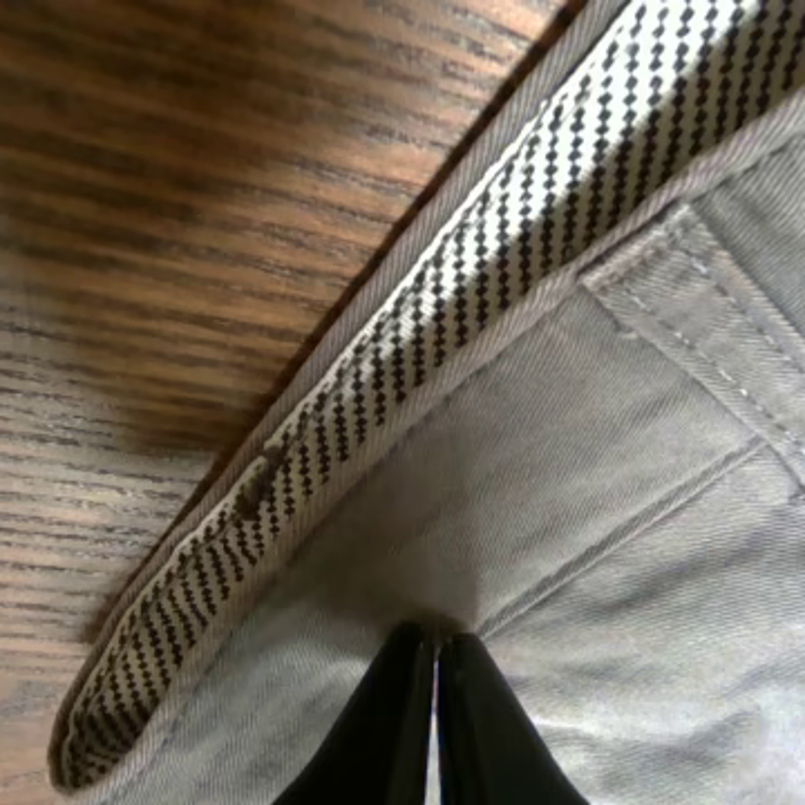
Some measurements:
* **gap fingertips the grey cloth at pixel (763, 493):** 4.7 centimetres
